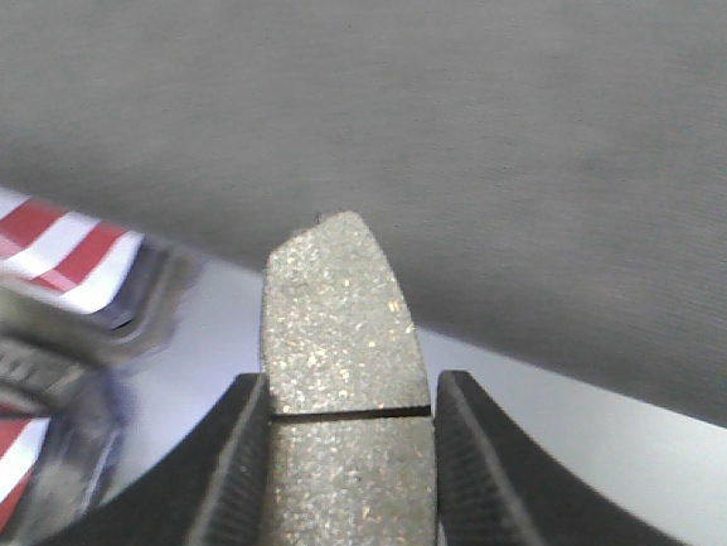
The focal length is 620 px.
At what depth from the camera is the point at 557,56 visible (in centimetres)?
31.7

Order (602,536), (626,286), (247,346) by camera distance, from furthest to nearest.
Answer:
(247,346), (626,286), (602,536)

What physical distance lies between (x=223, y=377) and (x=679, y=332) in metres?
0.90

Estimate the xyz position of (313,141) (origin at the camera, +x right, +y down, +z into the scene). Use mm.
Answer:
(-26, -67, 318)

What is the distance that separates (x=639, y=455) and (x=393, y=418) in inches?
39.55

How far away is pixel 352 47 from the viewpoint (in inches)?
12.92

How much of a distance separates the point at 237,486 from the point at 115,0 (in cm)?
34.2

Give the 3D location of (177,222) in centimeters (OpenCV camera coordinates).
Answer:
(-9.6, -2.6, 31.9)

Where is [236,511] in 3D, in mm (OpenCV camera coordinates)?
(-18, 34, 90)

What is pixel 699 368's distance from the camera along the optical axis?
27.9cm

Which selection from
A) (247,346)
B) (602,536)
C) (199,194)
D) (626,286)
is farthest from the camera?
(247,346)

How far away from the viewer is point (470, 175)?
30.6 cm

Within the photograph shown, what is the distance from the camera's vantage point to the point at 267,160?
31.8 centimetres

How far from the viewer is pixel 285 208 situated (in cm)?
31.2

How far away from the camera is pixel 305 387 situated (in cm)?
12.6

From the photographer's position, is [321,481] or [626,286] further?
[626,286]

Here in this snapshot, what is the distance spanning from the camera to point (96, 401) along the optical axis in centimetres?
103.4

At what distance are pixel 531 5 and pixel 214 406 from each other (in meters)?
0.30

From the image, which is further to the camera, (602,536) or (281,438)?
(281,438)

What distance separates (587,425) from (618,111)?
0.81m

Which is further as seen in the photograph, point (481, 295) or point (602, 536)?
point (481, 295)

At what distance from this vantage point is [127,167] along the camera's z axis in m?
0.33

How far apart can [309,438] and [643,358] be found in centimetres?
20.9
